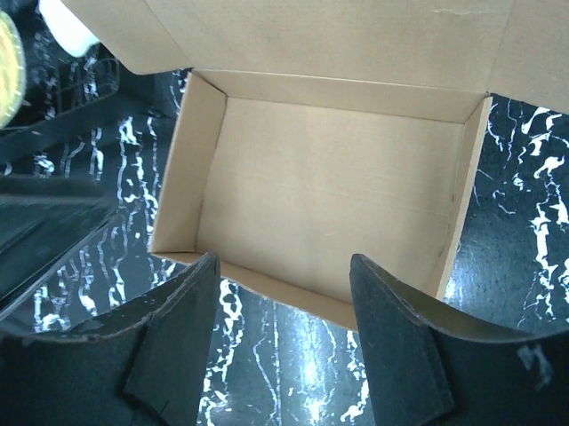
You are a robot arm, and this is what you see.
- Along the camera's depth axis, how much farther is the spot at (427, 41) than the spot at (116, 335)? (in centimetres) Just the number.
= 15.1
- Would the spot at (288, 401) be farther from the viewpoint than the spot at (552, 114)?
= Yes.
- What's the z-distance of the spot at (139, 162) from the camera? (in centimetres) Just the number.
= 43.0
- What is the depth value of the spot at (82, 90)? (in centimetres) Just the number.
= 47.7
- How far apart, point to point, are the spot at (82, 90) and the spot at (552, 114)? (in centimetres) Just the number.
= 54.3
